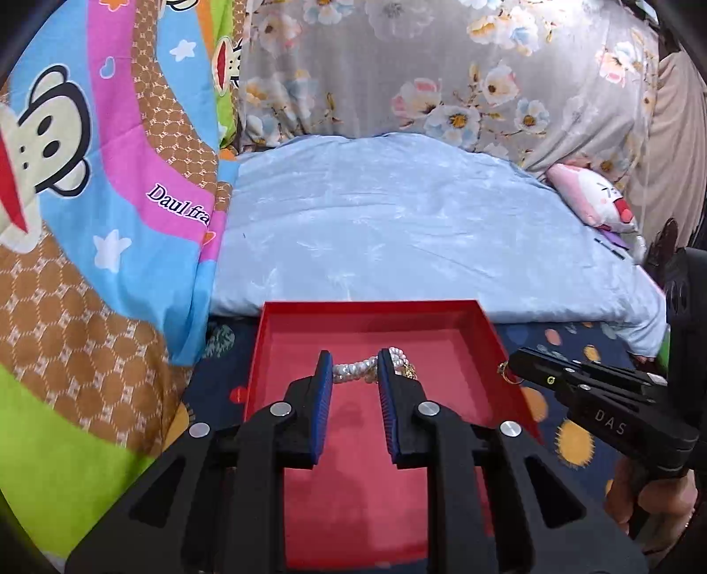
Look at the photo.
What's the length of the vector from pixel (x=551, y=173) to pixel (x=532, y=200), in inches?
11.7 in
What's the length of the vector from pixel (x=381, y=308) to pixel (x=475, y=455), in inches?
8.8 in
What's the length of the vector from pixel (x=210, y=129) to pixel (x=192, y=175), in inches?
6.1 in
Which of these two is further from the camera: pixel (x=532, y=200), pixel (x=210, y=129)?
pixel (x=532, y=200)
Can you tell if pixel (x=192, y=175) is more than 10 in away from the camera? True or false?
true
